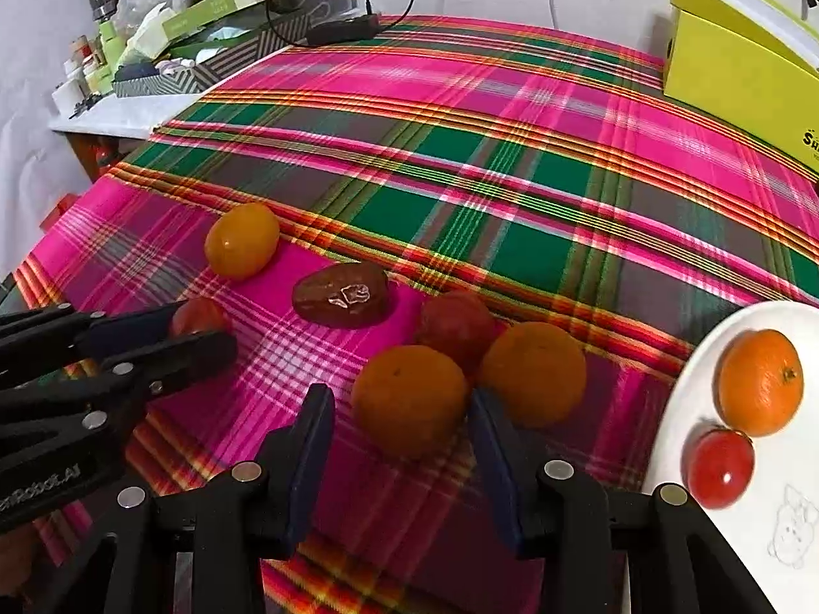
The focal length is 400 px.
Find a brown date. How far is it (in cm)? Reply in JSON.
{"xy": [342, 294], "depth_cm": 15.0}
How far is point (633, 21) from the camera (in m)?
0.41
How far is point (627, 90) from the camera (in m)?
0.29
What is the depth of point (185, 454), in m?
0.14
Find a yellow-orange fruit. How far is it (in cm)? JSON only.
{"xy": [242, 239], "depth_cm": 17.1}
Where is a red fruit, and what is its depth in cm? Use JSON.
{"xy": [456, 323], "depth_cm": 13.6}
